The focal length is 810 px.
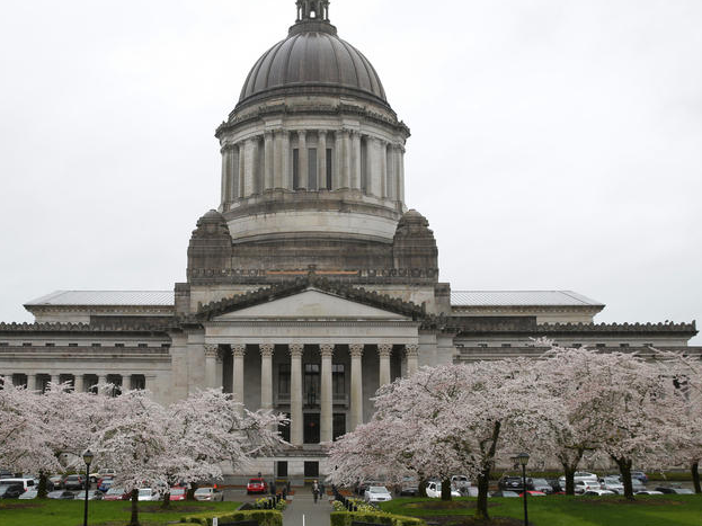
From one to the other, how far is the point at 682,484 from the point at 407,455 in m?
30.0

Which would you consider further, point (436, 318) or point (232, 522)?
point (436, 318)

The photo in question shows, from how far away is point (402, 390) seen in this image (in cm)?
4673

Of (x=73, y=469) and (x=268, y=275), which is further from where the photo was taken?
(x=268, y=275)

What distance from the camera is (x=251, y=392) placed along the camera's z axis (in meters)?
74.9

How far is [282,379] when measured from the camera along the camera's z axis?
75.7 m

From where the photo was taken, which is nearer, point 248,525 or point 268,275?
point 248,525

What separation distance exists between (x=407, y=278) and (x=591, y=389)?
1204 inches

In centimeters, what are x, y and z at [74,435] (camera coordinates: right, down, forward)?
(-1747, 1092, 5062)

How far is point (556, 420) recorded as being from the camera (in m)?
39.2

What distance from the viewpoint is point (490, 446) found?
40687mm

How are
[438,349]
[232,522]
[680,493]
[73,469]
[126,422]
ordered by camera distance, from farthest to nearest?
[438,349] → [73,469] → [680,493] → [126,422] → [232,522]

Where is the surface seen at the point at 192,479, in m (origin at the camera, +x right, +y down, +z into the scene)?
(-8.49, 11.58, 43.00)

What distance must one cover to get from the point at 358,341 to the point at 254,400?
465 inches

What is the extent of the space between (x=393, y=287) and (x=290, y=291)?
37.8 feet

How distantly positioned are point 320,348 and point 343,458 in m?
24.5

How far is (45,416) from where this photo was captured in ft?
172

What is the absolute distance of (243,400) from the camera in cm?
7377

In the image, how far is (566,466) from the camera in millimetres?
50563

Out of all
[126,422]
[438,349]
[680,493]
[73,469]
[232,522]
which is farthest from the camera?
[438,349]

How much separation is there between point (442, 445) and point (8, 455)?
2447 cm

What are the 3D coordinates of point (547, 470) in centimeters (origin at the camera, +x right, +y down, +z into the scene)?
(1758, 1865, 7378)

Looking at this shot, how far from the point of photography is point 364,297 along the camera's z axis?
71468mm
